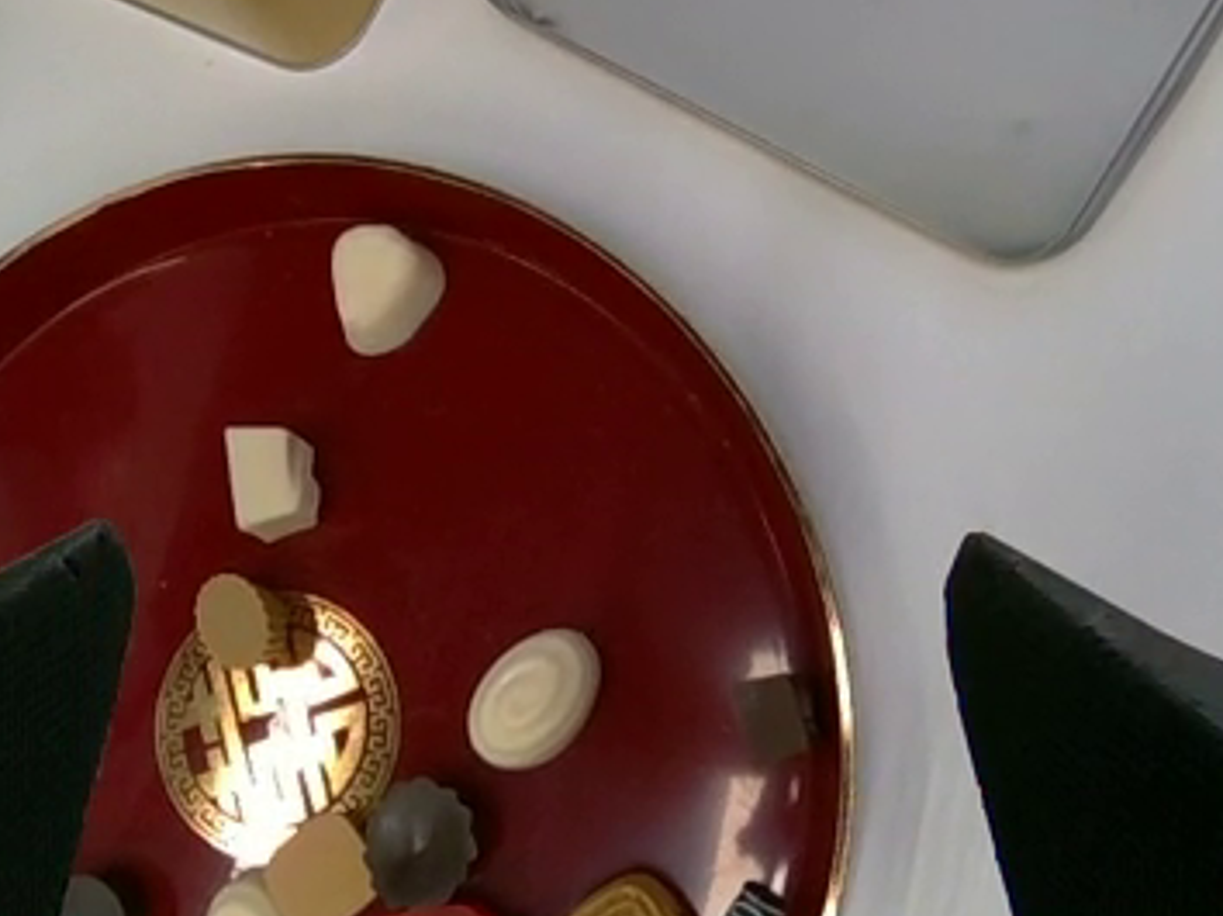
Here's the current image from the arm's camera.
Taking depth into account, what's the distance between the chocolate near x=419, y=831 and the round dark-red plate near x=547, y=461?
97 millimetres.
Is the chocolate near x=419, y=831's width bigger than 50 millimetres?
No.
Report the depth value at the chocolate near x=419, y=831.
322 millimetres.
